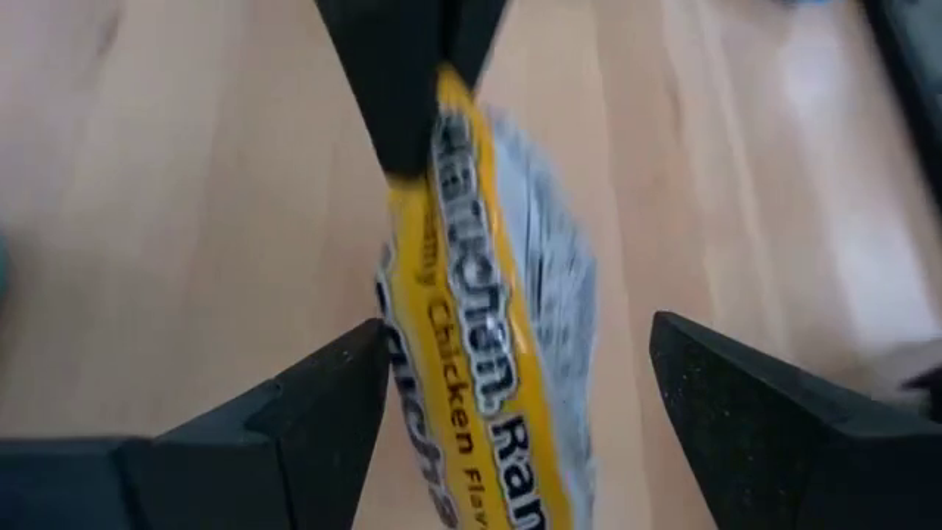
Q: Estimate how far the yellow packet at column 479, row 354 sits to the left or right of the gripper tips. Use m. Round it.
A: 0.01 m to the left or so.
